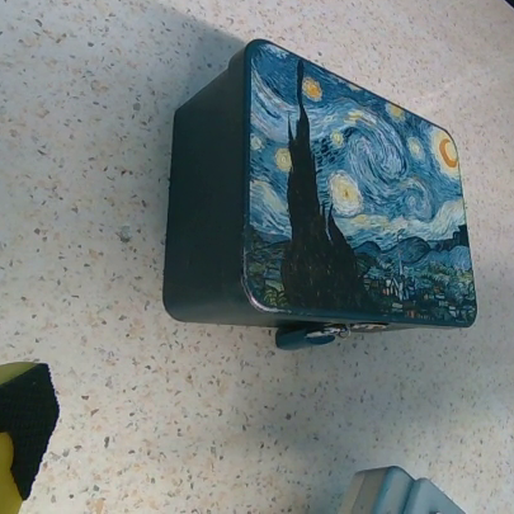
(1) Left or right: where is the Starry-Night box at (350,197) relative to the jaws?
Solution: Right.
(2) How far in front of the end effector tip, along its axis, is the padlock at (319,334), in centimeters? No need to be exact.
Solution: 14 centimeters.
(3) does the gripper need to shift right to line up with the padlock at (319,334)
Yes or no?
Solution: Yes.
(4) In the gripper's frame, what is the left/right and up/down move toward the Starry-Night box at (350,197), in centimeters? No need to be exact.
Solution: 3 centimeters right and 3 centimeters down.
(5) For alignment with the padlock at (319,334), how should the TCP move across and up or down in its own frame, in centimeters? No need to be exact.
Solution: 1 centimeter right and 11 centimeters down.
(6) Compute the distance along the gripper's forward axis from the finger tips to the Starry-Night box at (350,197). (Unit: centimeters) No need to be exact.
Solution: 16 centimeters.
